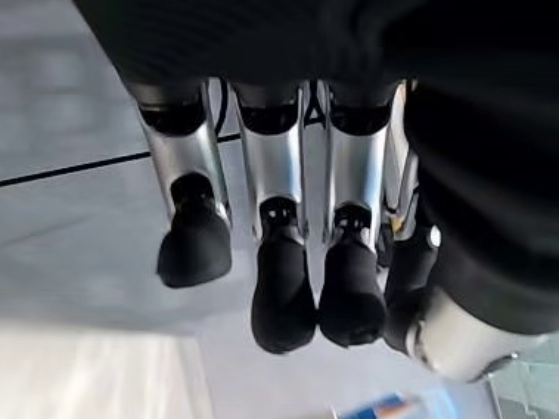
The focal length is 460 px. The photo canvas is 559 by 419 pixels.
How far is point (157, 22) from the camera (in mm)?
71

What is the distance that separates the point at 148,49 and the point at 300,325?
0.07 m

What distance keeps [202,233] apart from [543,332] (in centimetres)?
8.7

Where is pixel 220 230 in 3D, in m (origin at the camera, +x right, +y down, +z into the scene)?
(-0.017, 0.007, 0.132)

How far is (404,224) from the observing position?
0.14m

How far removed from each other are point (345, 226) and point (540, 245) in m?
0.08

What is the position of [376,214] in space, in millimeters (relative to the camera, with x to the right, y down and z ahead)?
(30, 2, 139)

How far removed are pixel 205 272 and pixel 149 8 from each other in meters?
0.07

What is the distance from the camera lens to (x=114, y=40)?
0.08 m

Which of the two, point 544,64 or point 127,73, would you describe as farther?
point 127,73

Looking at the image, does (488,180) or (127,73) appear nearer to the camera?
(488,180)

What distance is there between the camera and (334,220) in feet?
0.46

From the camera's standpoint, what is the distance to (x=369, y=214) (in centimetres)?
13.6

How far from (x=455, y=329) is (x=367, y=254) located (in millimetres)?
50

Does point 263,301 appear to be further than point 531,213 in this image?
Yes

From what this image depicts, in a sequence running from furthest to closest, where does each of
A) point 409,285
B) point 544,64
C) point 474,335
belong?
point 409,285 > point 474,335 > point 544,64

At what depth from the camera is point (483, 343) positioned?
0.262 feet

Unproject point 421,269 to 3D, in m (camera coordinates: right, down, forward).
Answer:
(0.038, 0.016, 0.118)

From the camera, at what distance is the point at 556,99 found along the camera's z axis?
4.7cm

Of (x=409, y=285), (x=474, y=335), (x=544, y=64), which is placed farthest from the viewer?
(x=409, y=285)

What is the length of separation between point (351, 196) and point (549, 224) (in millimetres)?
80

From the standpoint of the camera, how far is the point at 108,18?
0.07 metres

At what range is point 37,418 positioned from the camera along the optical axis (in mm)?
165
